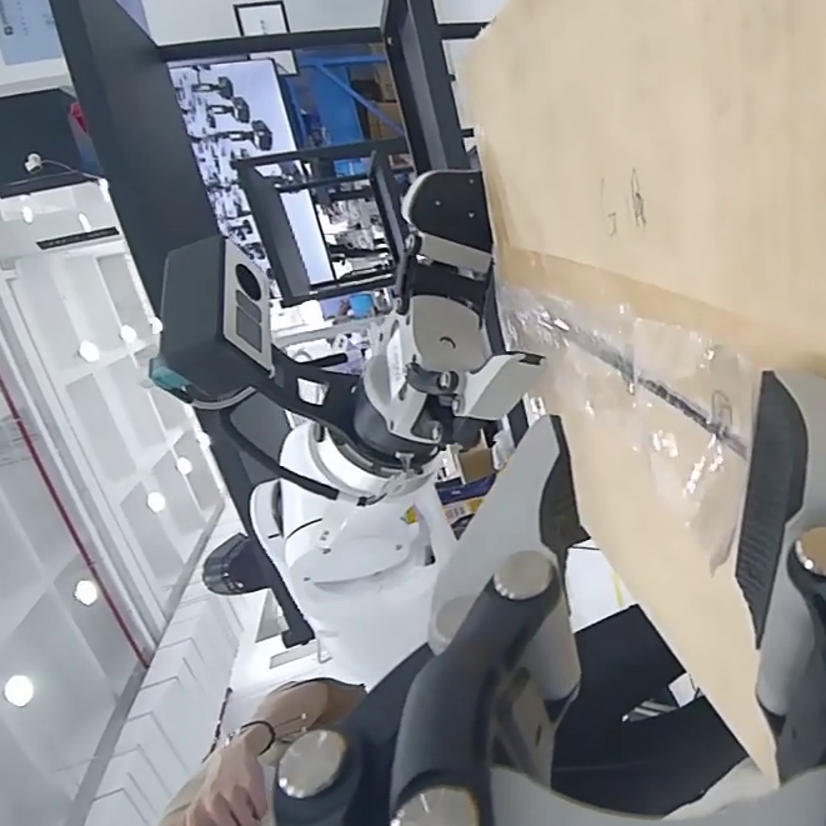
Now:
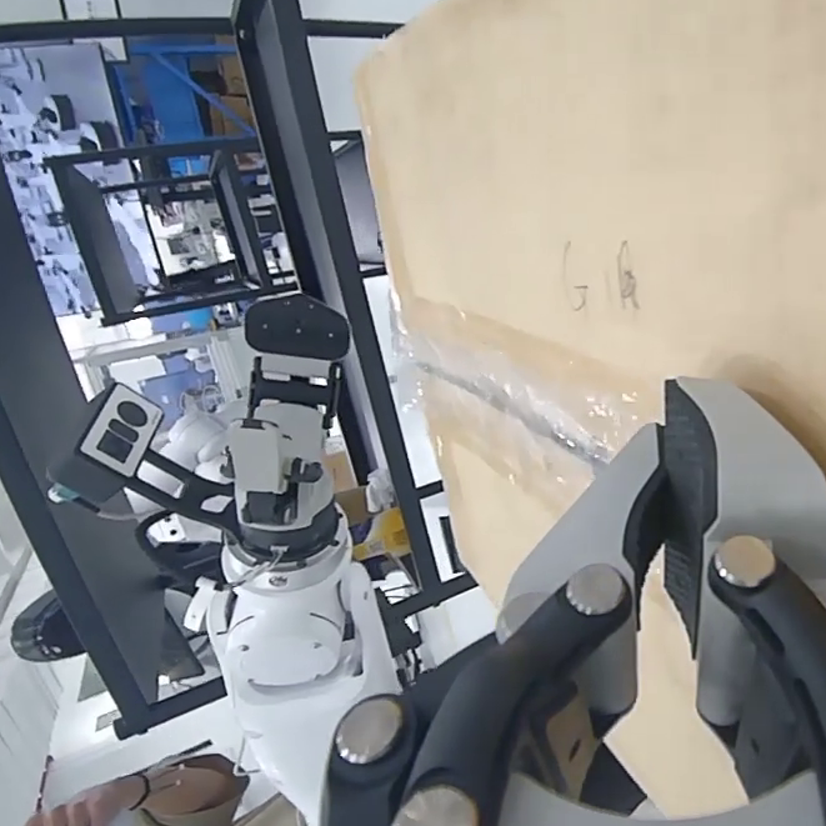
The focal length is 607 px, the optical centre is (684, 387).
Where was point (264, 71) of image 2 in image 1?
[409, 76]
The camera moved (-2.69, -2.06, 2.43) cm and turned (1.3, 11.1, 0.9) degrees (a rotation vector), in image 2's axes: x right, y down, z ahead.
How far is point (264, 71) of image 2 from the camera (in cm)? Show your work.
Same point in image 1: (409, 76)
Lens distortion: too large to triangulate
Estimated depth: about 76.8 cm
